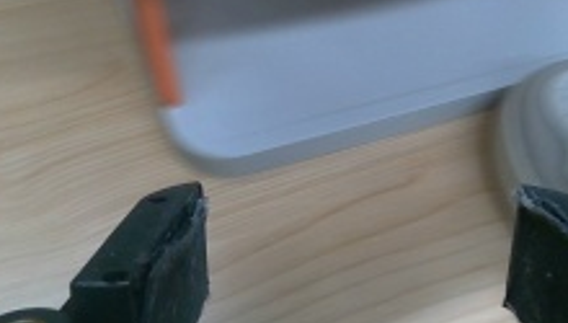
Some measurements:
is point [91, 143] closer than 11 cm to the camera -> nope
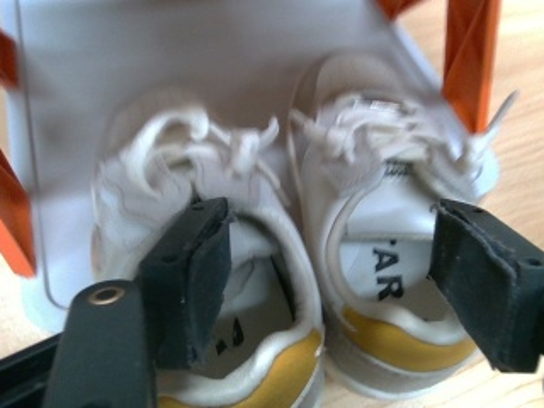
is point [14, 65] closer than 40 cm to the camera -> yep
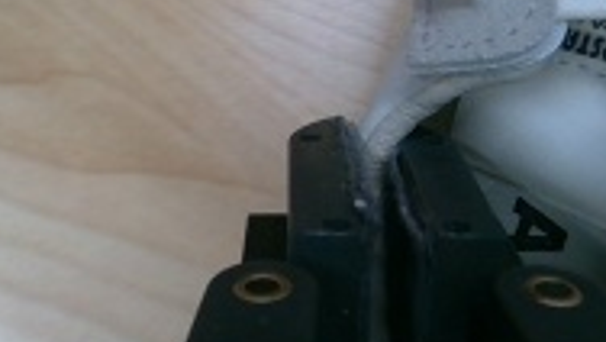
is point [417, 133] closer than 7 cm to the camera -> nope
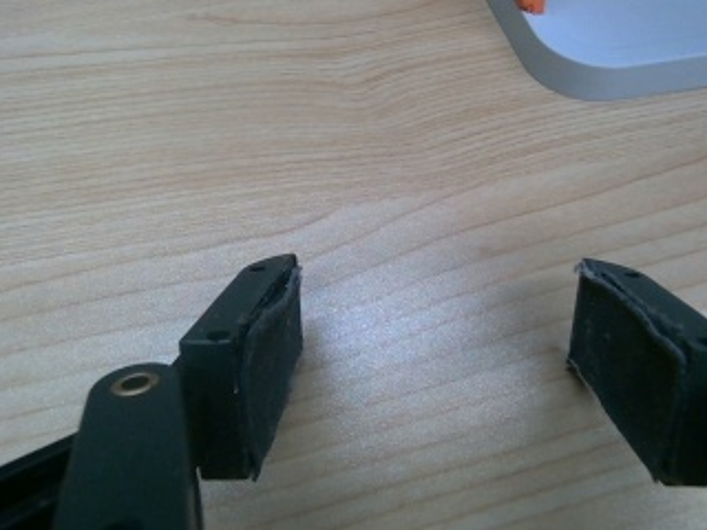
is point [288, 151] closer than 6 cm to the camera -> nope
